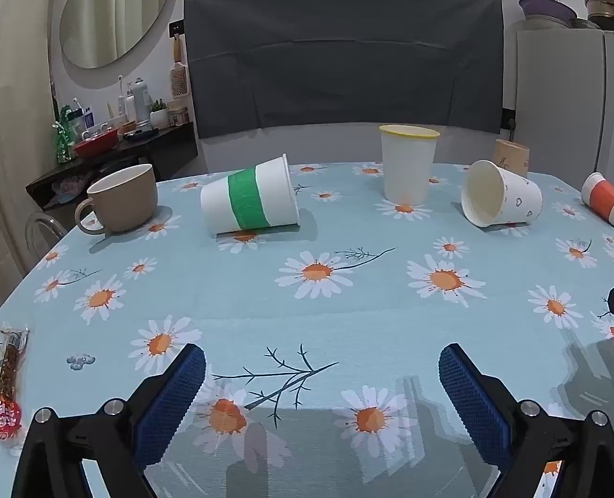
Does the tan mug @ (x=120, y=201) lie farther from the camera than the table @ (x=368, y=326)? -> yep
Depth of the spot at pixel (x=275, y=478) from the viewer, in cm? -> 10.0
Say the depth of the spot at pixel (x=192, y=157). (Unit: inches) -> 37.1
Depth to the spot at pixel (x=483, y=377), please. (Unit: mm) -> 72
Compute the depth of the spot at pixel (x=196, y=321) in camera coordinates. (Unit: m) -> 0.191
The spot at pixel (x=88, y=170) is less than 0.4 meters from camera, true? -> nope
